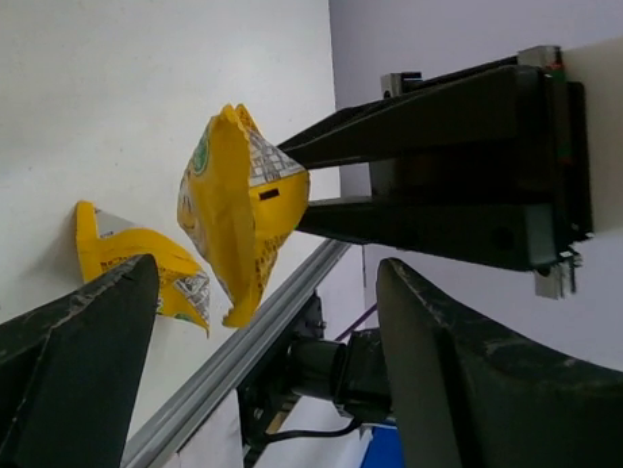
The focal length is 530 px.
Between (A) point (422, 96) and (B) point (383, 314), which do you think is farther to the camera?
(A) point (422, 96)

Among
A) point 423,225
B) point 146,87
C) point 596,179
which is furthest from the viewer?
point 146,87

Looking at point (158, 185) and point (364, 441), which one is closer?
point (158, 185)

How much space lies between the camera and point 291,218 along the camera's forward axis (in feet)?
0.530

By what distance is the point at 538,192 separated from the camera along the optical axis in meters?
0.165

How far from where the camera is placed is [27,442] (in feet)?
0.247

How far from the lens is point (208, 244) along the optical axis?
0.155 metres

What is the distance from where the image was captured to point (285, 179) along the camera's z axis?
0.517ft

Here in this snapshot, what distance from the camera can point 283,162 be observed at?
161 millimetres

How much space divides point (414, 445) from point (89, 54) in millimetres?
286

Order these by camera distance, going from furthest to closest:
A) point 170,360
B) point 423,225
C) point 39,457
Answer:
1. point 170,360
2. point 423,225
3. point 39,457

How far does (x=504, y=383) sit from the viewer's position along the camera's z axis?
65 millimetres

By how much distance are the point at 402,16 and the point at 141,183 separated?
47.7 cm

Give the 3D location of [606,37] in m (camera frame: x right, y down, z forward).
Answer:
(0.343, -0.229, 0.620)

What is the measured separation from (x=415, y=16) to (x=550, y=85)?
574 mm

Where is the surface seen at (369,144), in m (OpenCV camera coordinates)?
(0.020, -0.031, 0.185)

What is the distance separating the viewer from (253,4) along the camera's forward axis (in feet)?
1.566

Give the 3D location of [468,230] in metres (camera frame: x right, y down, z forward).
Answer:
(0.050, -0.001, 0.173)

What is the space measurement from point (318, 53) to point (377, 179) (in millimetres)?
445

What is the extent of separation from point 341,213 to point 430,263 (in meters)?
0.638

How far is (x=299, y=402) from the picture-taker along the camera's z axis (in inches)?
25.85

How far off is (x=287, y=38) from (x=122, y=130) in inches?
10.79

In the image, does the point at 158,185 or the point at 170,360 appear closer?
the point at 158,185
